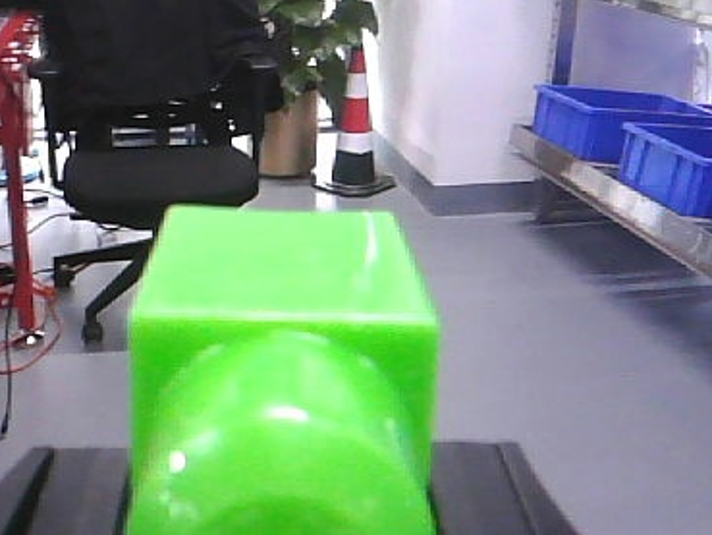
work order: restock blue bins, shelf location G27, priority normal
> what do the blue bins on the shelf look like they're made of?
plastic
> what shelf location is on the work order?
G27
> How far does the camera sit from the pale grey floor at (628, 394)? [m] Round it.
Approximately 2.3 m.
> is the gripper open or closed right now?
partly open, around an object
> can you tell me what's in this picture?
a shiny bright green block with a rounded front sits between dark gripper fingers, with a black office chair, a potted plant, a red and white traffic cone and blue bins on a shelf behind it on a grey floor.
> What's the distance to the point at (500, 418) from the camera position? [m] Round it.
Maybe 2.2 m.
> Am I right that the point at (672, 470) is closer to the camera than the bright green plastic block at (284, 321), or not? Return a boolean.
false
